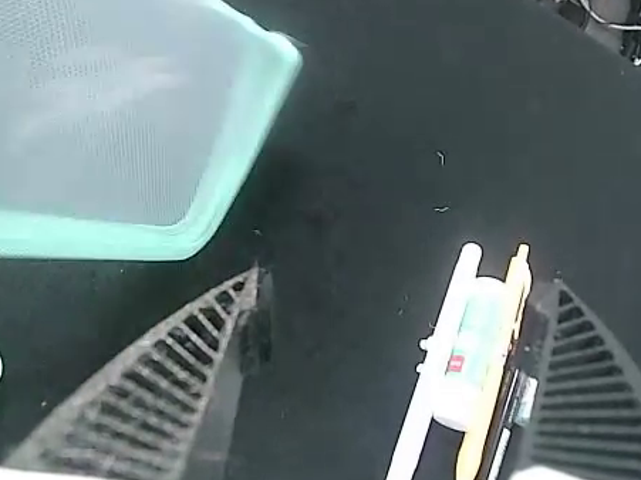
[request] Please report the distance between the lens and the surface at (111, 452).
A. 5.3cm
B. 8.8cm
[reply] B
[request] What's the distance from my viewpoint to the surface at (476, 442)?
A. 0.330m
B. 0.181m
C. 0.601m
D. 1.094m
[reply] A
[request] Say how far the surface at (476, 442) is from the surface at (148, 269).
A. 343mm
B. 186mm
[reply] B
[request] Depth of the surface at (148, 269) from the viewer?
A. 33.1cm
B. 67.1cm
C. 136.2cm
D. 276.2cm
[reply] A
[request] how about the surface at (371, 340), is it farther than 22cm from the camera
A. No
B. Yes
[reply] B
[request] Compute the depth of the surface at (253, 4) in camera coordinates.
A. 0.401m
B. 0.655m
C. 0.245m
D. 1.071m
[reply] A
